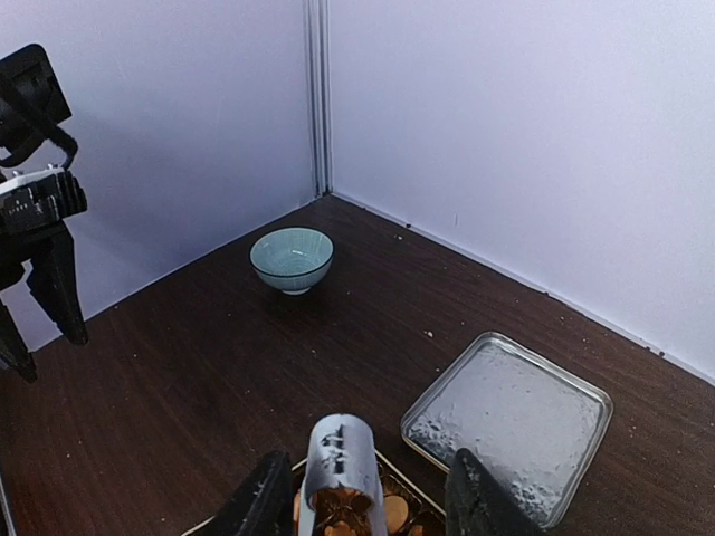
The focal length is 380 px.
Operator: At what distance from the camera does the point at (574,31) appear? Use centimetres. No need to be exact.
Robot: 35
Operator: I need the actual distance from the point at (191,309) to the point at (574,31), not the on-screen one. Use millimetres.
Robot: 613
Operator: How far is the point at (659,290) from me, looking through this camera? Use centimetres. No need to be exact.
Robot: 40
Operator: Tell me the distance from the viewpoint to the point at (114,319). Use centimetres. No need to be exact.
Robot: 46
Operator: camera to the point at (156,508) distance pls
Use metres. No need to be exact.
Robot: 0.27
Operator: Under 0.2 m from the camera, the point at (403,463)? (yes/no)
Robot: No.
